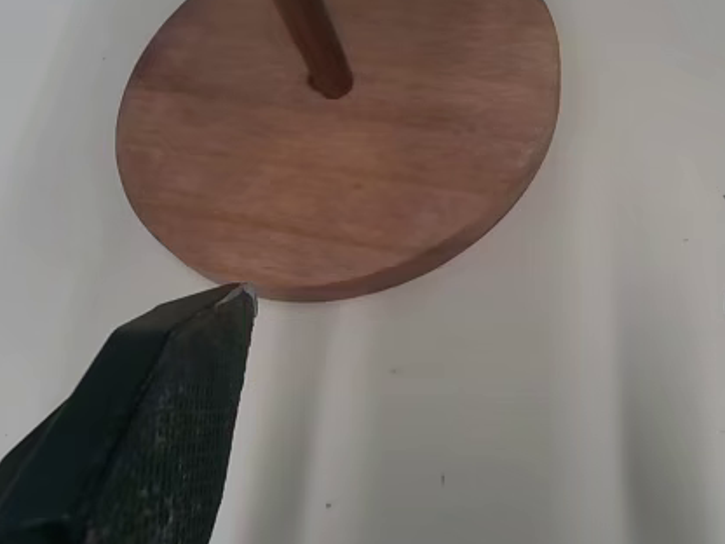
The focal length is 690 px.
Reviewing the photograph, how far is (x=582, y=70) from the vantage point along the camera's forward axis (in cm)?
20.5

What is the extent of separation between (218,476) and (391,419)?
0.088 meters

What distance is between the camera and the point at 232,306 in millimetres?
98

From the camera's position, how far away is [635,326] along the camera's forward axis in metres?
0.167

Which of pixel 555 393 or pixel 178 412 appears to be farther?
pixel 555 393

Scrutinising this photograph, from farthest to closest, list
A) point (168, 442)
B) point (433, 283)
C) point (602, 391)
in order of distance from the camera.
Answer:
point (433, 283) → point (602, 391) → point (168, 442)

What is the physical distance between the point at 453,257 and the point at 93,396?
5.07 inches

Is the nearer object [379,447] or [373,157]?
[379,447]

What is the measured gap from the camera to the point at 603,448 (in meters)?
0.156

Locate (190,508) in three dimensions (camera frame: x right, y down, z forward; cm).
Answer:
(-1.9, 2.7, 8.1)

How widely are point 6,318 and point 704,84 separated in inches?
8.77

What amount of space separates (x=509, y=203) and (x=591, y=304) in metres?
0.036

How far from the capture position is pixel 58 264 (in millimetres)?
226

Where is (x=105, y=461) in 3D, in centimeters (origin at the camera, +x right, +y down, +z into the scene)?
(-2.3, 1.7, 6.5)

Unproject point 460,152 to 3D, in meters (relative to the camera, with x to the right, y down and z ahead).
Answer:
(0.028, -0.034, 0.192)

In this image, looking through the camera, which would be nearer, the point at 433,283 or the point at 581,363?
the point at 581,363

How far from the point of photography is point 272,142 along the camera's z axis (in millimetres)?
211

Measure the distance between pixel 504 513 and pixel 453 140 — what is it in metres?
0.100

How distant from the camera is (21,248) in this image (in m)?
0.233

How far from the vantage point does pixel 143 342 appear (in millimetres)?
79

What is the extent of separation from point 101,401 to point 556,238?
139 millimetres

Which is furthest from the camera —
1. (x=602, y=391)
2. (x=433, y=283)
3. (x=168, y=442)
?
(x=433, y=283)

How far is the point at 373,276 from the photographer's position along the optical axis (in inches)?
7.28
